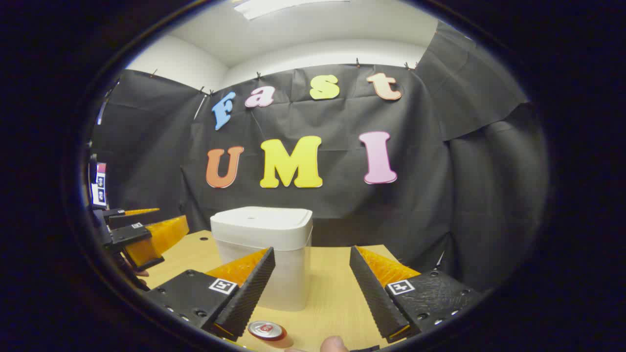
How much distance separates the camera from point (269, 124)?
0.899 meters

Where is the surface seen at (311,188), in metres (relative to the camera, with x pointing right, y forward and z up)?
(-0.019, 0.810, -0.040)

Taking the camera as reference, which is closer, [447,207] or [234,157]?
[447,207]

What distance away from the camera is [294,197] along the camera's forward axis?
0.823 m

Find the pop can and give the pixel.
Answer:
[266,330]

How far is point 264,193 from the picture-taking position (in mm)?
853

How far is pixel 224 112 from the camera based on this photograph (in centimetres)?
99.1

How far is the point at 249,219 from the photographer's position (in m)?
0.292

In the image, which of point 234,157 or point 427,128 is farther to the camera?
point 234,157

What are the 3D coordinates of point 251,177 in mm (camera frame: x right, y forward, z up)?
(-385, 879, 27)

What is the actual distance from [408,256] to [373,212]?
38.0 centimetres

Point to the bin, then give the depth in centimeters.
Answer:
(287, 267), 24.8 centimeters

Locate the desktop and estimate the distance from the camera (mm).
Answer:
(327, 298), 340 mm

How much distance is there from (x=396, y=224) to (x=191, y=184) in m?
1.396

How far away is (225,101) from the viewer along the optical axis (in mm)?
1013

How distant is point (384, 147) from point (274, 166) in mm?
605

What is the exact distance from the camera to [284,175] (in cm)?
83.7

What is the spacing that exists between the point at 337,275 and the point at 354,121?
84.7cm

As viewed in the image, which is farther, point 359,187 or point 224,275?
point 359,187

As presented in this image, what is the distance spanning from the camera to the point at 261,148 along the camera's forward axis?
892 millimetres
